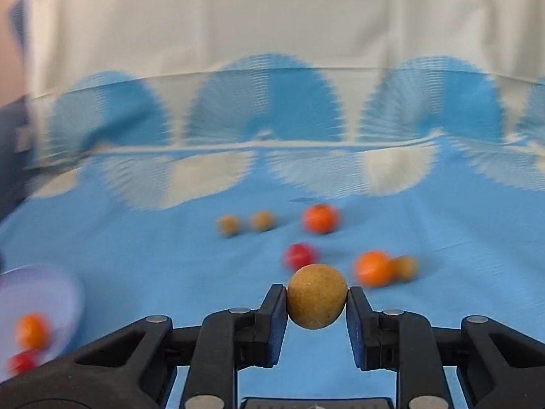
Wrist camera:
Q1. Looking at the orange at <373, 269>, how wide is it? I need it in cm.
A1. About 3.9 centimeters

